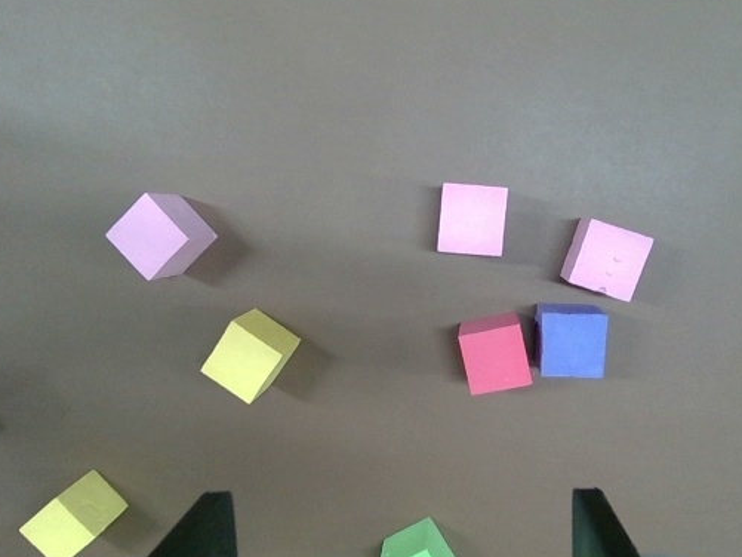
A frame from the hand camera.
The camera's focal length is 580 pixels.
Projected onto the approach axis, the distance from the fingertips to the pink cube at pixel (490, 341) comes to 37.2 centimeters.
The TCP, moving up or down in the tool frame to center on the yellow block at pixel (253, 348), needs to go 4.4 centimeters down.
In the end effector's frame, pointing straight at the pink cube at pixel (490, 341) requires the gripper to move down.
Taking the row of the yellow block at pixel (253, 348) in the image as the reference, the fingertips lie below it.
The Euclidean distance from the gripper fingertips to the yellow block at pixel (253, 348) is 42.4 centimeters.
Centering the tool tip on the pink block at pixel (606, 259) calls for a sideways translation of 16.2 centimeters right.
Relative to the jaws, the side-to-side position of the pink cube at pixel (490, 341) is 5.9 centimeters right.
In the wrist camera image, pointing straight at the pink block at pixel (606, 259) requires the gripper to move up.
